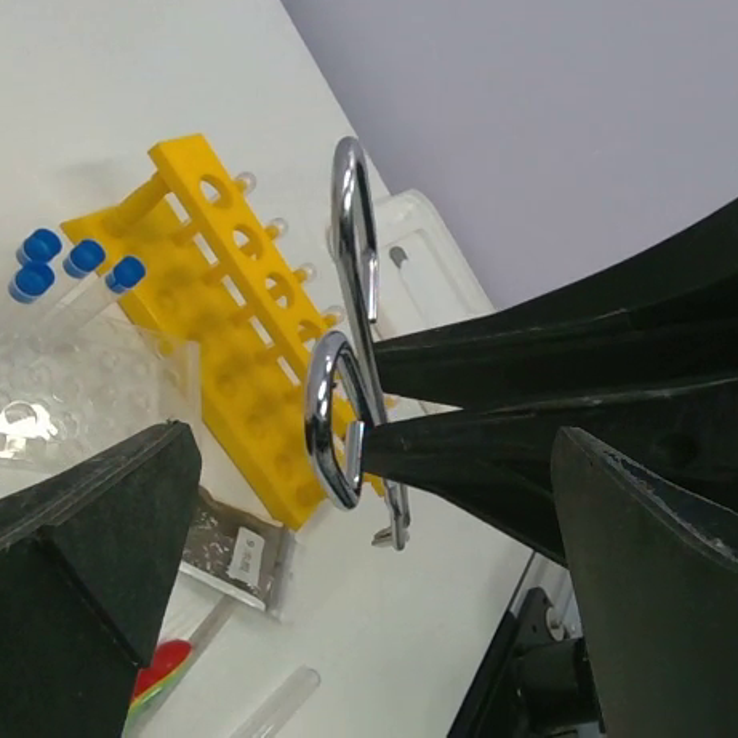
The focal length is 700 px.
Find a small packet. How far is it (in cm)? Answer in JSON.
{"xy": [236, 553], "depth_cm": 39.8}
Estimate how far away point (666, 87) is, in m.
0.664
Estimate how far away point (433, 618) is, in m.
0.526
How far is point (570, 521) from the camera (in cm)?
13.3
